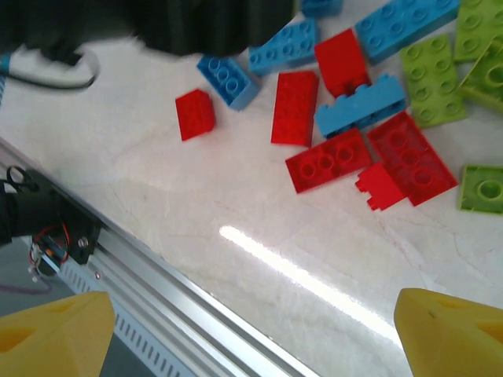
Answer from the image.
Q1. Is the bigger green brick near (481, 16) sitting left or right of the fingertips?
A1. Right.

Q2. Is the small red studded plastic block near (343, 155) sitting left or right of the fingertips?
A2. Right.

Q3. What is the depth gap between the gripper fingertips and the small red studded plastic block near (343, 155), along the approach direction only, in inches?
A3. 6.4 inches.

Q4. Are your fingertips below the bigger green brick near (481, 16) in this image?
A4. Yes.

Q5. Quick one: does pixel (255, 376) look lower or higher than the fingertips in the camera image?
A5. Lower.

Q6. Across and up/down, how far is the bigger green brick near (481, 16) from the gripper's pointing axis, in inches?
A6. Right by 6.2 inches, up by 3.4 inches.

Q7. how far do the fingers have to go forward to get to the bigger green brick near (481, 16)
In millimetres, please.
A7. 175 millimetres.

